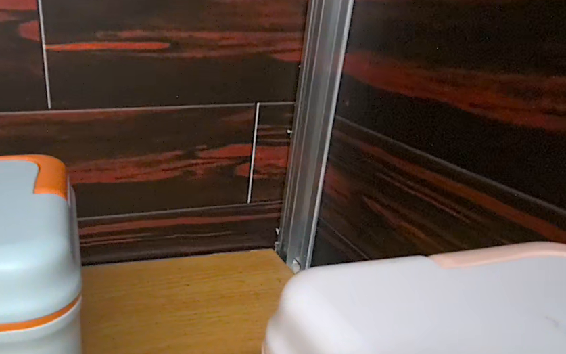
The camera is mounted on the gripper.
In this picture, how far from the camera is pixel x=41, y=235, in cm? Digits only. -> 17.6
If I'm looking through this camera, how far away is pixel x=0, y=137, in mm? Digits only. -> 404
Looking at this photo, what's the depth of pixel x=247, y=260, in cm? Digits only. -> 51.4
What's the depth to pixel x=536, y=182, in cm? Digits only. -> 33.4
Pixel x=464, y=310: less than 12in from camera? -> yes
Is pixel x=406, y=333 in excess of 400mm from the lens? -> no
